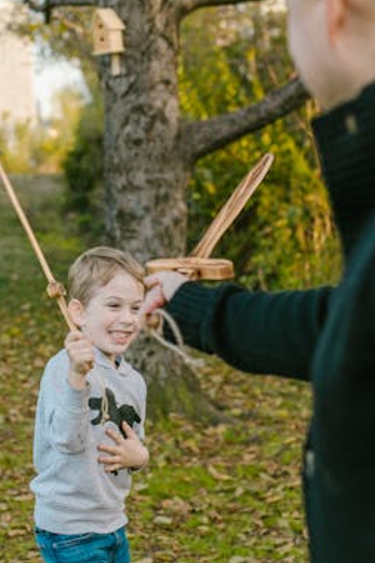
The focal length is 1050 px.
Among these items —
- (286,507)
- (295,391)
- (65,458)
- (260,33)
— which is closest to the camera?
(65,458)

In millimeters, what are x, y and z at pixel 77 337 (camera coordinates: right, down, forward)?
(-290, 147, 2776)

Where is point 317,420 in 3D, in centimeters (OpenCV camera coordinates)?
(15, 16, 120)

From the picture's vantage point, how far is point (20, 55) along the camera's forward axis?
25.4m

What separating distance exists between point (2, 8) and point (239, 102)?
26.3 ft

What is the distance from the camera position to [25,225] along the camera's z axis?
109 inches

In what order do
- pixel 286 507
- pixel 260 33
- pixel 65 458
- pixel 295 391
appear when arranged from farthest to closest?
pixel 260 33 → pixel 295 391 → pixel 286 507 → pixel 65 458

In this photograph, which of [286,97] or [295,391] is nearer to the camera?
[286,97]

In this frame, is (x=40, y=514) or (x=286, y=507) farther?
(x=286, y=507)

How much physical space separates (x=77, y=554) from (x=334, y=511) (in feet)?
6.67

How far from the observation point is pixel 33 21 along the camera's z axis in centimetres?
1786

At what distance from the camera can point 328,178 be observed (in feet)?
4.18

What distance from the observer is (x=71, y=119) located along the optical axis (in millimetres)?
20902

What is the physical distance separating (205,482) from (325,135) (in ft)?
18.1

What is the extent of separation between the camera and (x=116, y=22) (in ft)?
23.1

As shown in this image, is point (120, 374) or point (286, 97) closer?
point (120, 374)

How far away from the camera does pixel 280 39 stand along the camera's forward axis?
11769 millimetres

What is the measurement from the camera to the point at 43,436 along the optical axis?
3148mm

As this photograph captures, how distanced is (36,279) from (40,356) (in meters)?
3.50

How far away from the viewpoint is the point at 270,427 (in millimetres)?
7880

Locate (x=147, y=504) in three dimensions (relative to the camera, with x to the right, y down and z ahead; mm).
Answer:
(-239, 1335, 6222)

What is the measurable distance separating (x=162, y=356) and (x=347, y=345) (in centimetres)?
655

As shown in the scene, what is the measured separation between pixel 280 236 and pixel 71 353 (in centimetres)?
848
